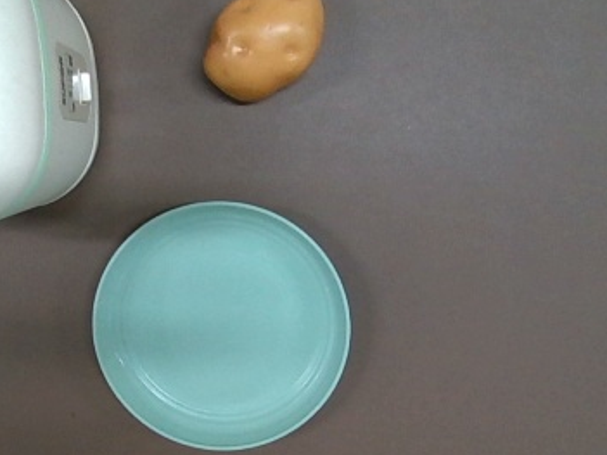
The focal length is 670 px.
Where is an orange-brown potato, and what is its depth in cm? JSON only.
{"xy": [263, 38], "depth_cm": 43.3}
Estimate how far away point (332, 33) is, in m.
0.483
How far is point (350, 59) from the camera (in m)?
0.487
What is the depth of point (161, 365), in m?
0.533
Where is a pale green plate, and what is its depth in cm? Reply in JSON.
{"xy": [222, 326], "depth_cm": 52.5}
